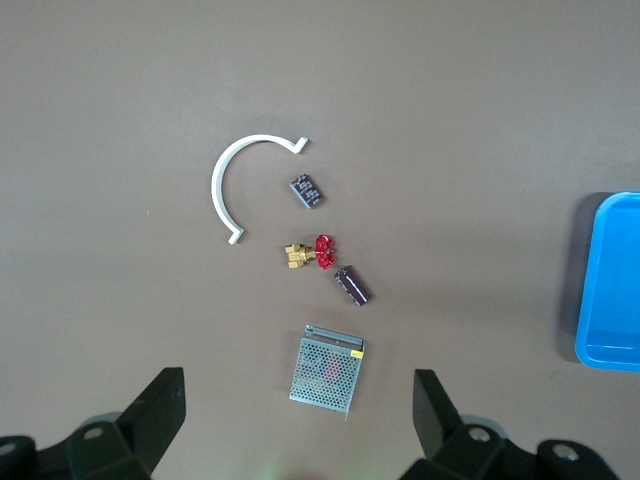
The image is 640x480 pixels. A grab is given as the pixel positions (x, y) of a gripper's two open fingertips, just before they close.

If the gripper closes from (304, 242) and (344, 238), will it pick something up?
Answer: Yes

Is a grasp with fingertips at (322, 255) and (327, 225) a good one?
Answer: No

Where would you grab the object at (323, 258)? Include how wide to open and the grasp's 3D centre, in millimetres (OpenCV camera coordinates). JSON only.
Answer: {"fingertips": [[311, 250], [339, 248]], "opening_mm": 44, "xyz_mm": [3, 8, 601]}

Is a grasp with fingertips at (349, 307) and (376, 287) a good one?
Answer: Yes

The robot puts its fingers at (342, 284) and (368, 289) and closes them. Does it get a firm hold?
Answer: No

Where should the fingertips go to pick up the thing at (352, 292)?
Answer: [[342, 292], [364, 276]]

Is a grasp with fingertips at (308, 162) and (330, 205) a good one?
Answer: No

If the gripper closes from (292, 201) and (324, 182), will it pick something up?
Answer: Yes

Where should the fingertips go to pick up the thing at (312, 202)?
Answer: [[295, 200], [320, 181]]

